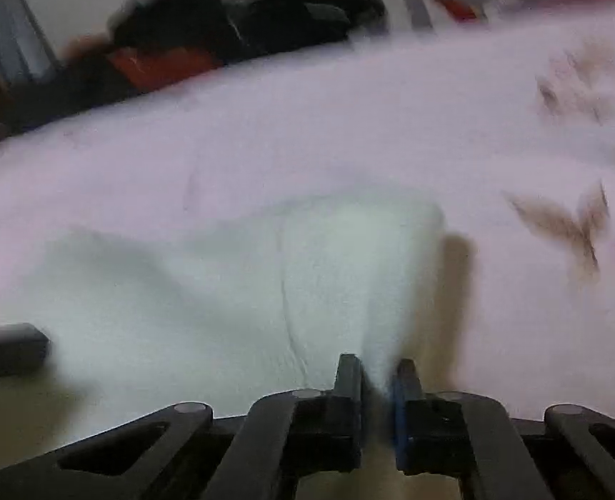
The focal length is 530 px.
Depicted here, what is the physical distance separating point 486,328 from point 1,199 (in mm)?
395

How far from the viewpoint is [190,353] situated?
16.6cm

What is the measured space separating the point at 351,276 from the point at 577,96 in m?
0.22

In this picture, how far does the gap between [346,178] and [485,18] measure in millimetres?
1019

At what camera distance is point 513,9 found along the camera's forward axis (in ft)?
3.37

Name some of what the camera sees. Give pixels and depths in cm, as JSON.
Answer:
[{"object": "white garment", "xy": [249, 293], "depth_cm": 17.3}]

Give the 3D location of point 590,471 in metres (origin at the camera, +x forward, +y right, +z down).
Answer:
(0.064, 0.040, 0.033)

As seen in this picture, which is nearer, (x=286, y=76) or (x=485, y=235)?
(x=485, y=235)

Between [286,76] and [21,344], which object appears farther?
[286,76]

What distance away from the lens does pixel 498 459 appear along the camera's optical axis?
0.234 feet

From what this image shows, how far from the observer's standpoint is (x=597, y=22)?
0.35 metres

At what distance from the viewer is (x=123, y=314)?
0.590 feet

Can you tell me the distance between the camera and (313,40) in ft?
3.57

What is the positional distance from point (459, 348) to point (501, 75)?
0.21 metres

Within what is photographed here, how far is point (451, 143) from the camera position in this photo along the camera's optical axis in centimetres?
28.7

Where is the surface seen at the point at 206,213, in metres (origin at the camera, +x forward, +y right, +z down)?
(0.297, -0.057, -0.020)

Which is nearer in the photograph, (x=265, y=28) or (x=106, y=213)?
(x=106, y=213)

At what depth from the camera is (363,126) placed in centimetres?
32.1
